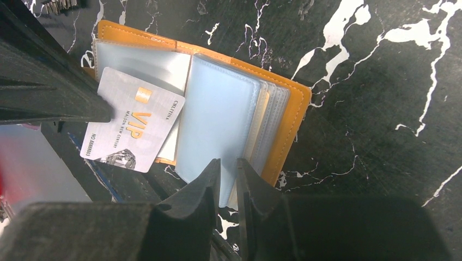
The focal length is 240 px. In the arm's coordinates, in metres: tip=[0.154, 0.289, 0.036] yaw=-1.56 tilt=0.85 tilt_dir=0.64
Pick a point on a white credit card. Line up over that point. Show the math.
White credit card: pixel (122, 141)
Where the gripper would land: (230, 162)
Offset right in the picture ≈ -0.084 m
Offset up in the picture ≈ 0.006 m
Picture right, in the arm's axes = (cos(yaw), sin(yaw)) = (cos(-1.56), sin(-1.56)) = (0.011, -1.000)
Picture up, in the arm's axes = (-sin(yaw), cos(yaw)) = (1.000, 0.011)
Move = offset right × picture right + offset up × picture up = -0.084 × (0.011, -1.000) + 0.006 × (1.000, 0.011) = (0.005, 0.084) m
Target = tip + move = (0.154, 0.289) + (0.005, 0.084) = (0.159, 0.373) m
Length of the move = √(0.005² + 0.084²) = 0.084 m
Lined up before moving (within 0.02 m)? 0.084 ≥ 0.02, so no
